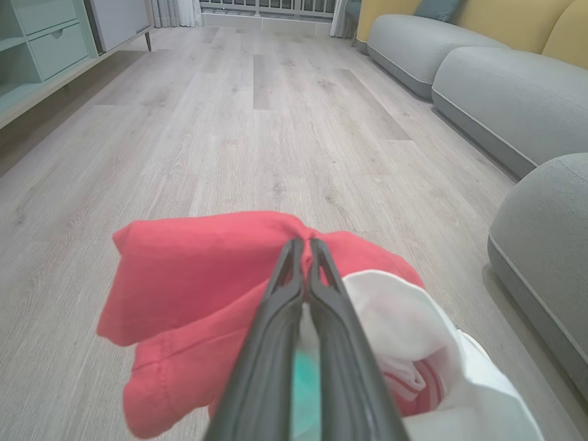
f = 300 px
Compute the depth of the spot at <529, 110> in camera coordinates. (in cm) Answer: 102cm
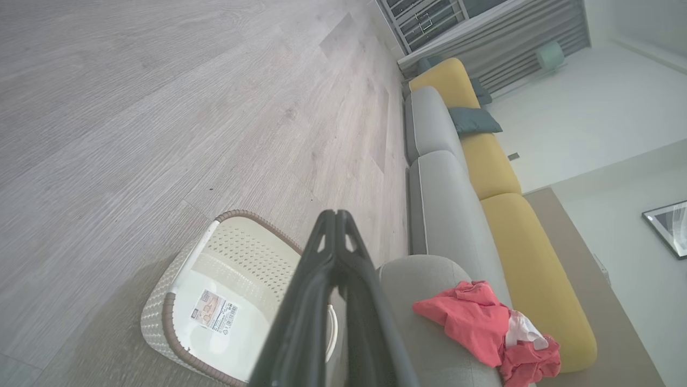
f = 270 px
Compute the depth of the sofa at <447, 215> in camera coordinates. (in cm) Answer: 143cm
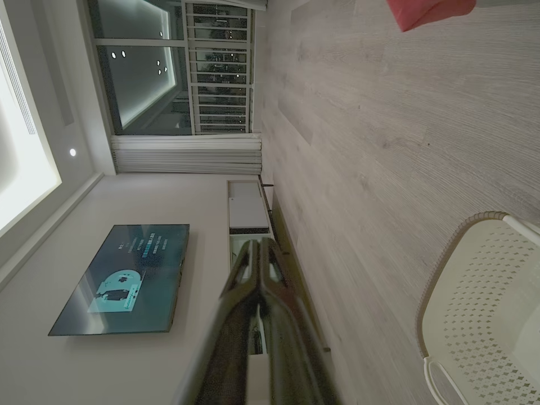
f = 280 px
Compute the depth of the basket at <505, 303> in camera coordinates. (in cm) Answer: 49cm
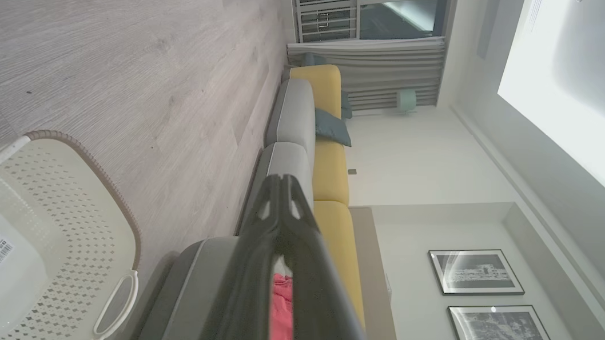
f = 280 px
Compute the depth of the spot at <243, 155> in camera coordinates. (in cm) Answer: 165cm
